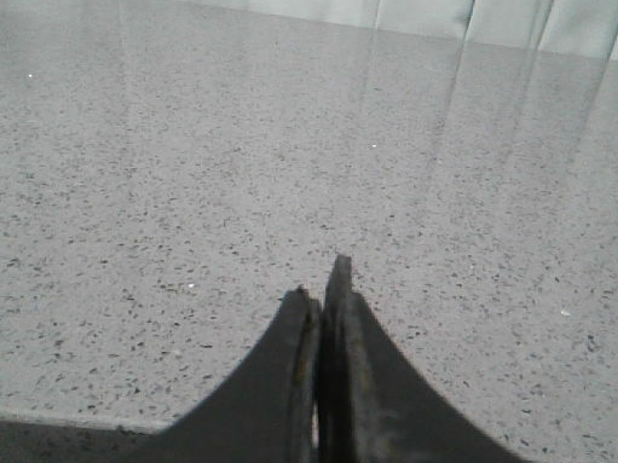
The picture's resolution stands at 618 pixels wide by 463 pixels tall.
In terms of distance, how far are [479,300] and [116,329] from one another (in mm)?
148

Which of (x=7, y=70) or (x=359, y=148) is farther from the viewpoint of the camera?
(x=7, y=70)

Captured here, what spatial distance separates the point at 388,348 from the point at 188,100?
365 mm

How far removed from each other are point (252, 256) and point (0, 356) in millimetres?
103

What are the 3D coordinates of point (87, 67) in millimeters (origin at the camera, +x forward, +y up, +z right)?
(466, 129, -172)

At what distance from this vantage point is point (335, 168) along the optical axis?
358 mm

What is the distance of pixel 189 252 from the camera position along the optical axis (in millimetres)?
264

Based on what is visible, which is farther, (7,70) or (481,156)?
(7,70)

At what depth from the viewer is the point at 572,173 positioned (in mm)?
394

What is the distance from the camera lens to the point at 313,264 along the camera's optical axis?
0.27m

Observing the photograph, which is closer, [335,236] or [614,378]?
[614,378]

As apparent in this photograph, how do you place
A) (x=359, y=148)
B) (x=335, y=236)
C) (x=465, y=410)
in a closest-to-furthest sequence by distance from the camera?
(x=465, y=410) < (x=335, y=236) < (x=359, y=148)

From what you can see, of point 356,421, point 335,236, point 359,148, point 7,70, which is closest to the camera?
point 356,421

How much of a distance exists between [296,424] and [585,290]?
0.24 meters

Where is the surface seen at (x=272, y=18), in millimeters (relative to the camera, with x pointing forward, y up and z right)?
(710, 258, -44)

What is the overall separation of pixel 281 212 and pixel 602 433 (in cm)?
17.1

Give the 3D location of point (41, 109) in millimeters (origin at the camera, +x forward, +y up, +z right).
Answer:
(382, 78, -169)

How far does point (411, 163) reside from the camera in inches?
14.84

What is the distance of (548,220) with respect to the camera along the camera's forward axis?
1.082 ft

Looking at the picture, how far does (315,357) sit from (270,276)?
0.478 ft

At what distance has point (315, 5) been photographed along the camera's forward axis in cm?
72.6

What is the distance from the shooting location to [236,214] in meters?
0.30

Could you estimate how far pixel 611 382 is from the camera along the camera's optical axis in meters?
0.22
